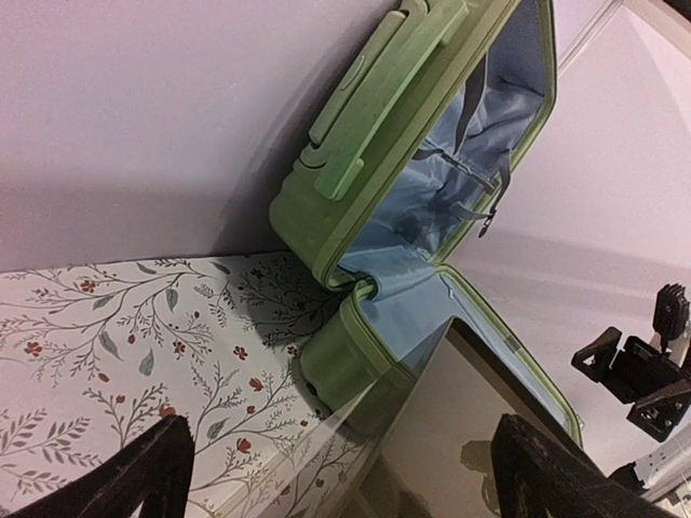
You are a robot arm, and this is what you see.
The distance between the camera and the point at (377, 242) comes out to 59.6 cm.
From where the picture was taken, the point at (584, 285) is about 74.3 cm away.
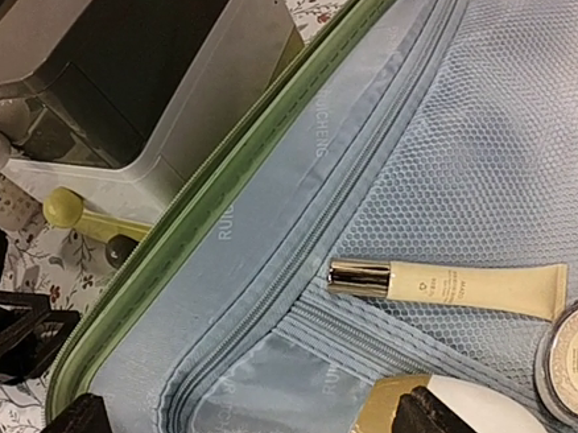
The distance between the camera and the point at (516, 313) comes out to 20.6 cm.
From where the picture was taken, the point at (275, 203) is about 23.3 cm away.
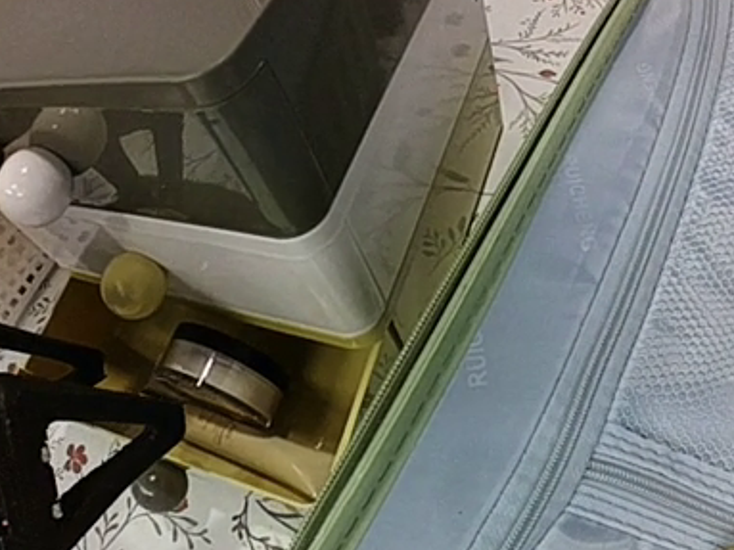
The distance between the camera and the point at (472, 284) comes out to 21.0 cm.
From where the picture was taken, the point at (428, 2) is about 25.0 cm away.
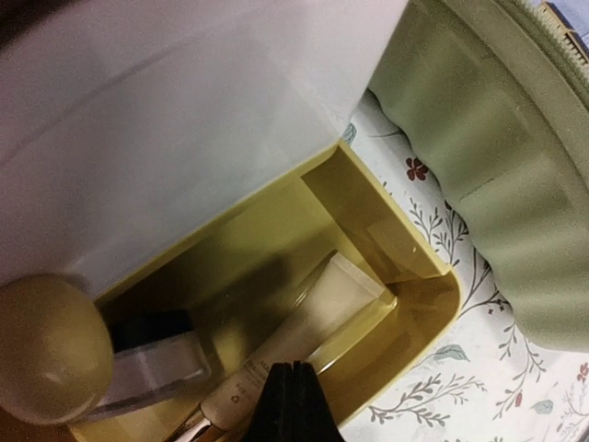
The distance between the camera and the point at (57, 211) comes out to 3.8 cm.
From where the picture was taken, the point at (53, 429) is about 10.3 cm away.
